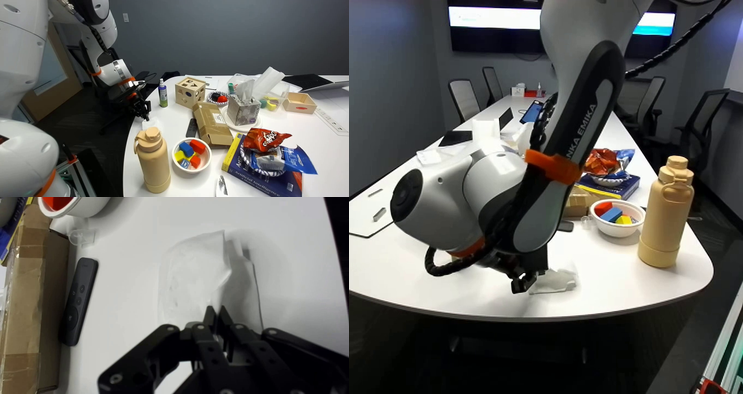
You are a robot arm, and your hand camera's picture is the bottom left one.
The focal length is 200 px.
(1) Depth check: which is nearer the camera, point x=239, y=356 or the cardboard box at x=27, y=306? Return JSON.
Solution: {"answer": "point x=239, y=356"}
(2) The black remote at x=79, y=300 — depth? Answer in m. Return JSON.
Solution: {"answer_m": 0.31}
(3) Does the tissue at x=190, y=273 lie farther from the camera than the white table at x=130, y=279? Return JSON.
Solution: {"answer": false}
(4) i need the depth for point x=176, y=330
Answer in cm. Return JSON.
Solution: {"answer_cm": 12}
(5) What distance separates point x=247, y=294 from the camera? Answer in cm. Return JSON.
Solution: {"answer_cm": 18}
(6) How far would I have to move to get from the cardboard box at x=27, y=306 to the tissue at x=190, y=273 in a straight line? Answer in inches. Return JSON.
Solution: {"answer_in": 10}
